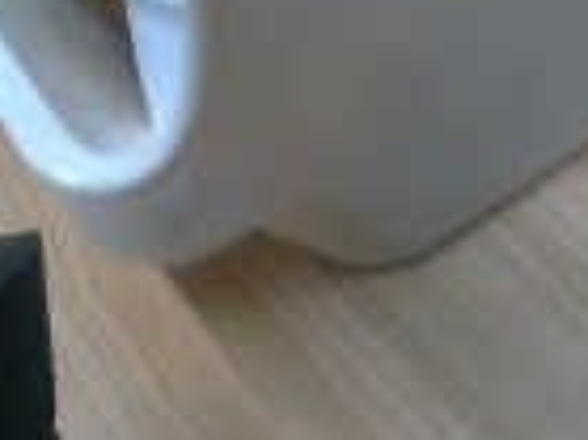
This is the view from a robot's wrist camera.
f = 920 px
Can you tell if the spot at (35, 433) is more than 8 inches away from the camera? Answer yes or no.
No
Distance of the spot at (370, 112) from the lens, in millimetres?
124 millimetres
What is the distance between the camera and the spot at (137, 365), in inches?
6.2 inches
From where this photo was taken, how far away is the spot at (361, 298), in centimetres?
16.2 centimetres
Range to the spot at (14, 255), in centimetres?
8.6 centimetres
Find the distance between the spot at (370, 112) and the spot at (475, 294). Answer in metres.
0.051 metres
